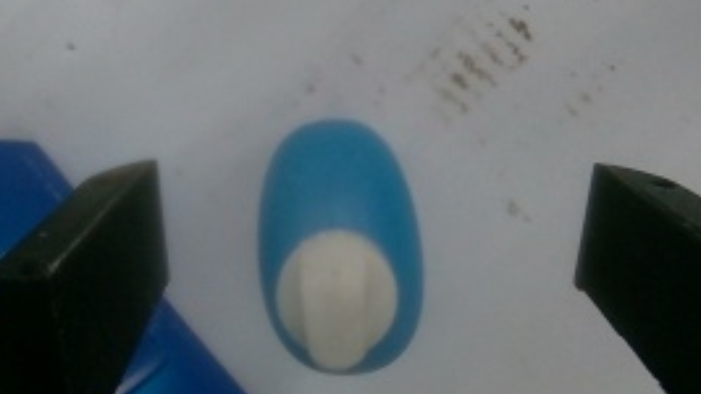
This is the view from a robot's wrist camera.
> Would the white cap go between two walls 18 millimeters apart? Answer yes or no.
No
